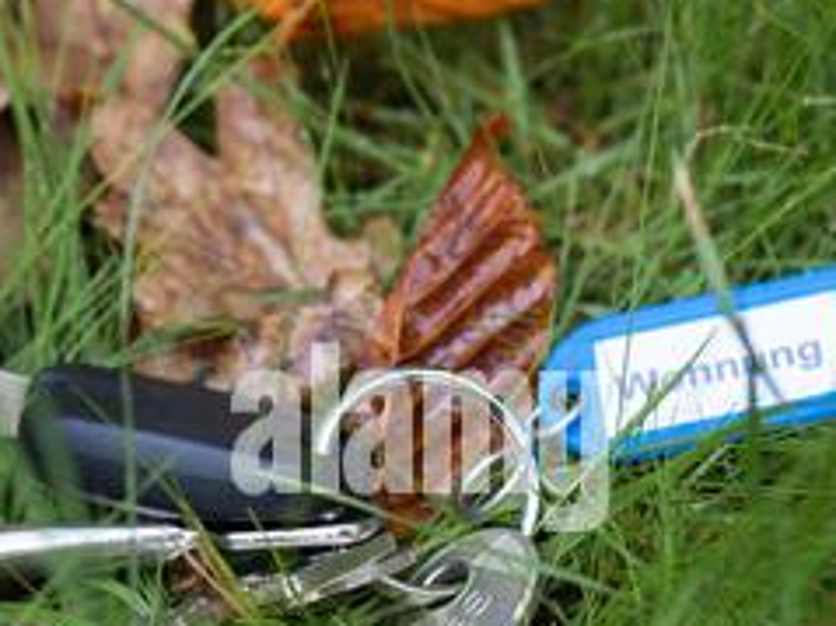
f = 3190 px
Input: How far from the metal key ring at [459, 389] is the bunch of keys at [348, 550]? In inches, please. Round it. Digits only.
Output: 1
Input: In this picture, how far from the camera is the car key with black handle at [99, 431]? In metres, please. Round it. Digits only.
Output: 0.42
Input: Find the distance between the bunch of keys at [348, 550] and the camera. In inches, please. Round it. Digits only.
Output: 16
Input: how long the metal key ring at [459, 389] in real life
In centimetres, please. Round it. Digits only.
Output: 3
